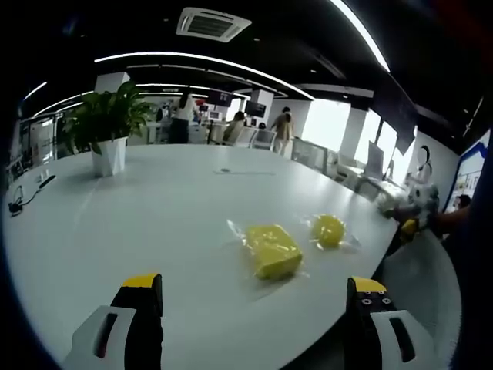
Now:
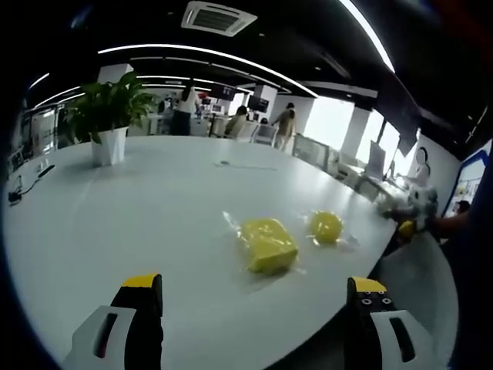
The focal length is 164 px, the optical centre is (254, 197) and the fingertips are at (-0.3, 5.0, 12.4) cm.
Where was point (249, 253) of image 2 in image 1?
[255, 260]
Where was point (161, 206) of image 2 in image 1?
[164, 215]
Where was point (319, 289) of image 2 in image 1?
[323, 292]
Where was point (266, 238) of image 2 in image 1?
[270, 244]
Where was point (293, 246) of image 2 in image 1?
[297, 251]
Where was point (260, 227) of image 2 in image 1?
[264, 233]
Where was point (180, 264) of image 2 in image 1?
[185, 272]
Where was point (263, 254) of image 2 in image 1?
[269, 261]
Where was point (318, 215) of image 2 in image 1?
[320, 219]
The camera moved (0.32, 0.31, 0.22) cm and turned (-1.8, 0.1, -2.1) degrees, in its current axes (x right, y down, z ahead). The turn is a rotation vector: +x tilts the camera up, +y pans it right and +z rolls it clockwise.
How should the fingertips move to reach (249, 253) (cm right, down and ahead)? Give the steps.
In image 1: (255, 260)
Lens distortion: small
Corrected for the turn = (255, 260) rotated by (1.8, -0.1, 2.1) degrees = (253, 254)
Shift in x = 253 − 249 = 4 px, too small to triangulate
Depth ≈ 23.4 cm
Right of the camera ≈ -0.7 cm
Down from the camera ≈ 8.3 cm
Offset = (right, down, depth) − fingertips = (-0.7, 8.3, 23.4) − (-0.3, 5.0, 12.4) = (-0.4, 3.3, 11.0) cm
Between the fingers? no
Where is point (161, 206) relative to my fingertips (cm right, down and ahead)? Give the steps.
In image 1: (164, 215)
Lens distortion: too large to triangulate
Depth ≈ 26.8 cm
Right of the camera ≈ -17.3 cm
Down from the camera ≈ 1.6 cm
Offset = (right, down, depth) − fingertips = (-17.3, 1.6, 26.8) − (-0.3, 5.0, 12.4) = (-17.0, -3.4, 14.4) cm
Between the fingers? no
